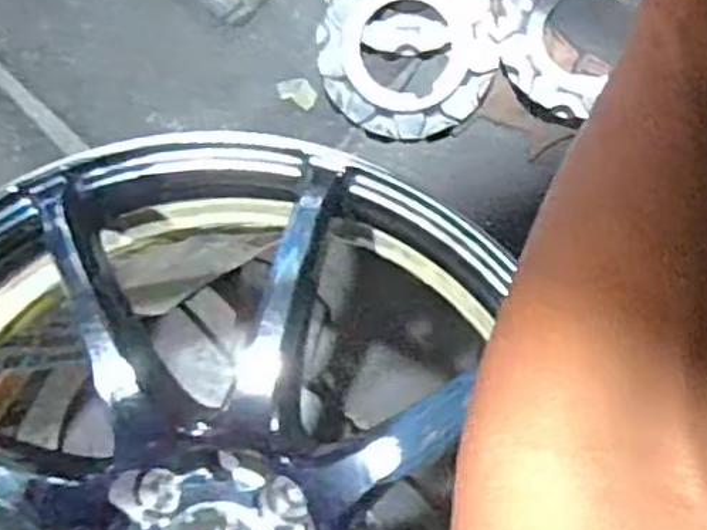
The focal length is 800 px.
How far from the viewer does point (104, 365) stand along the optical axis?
0.446 meters

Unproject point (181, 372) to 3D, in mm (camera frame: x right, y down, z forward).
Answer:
(-116, 74, 628)

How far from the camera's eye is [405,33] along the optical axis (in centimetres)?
60.0

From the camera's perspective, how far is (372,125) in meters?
0.611

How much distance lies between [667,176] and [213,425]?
0.276 metres

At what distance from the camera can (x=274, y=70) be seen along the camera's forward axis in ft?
2.074

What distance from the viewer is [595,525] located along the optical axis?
0.186 meters

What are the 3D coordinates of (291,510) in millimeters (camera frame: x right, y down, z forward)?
(-27, 127, 455)

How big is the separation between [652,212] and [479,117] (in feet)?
1.238

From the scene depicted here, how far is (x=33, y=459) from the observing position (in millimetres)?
437

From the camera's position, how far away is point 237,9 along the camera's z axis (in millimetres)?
643

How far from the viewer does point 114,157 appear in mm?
446

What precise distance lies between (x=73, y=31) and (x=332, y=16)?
0.216 metres

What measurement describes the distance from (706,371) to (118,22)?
0.582m

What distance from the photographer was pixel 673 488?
195mm

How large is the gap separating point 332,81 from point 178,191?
0.212 metres

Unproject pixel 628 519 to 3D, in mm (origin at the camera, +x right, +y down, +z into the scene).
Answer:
(65, 60, 187)

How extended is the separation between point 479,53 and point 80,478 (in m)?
0.368
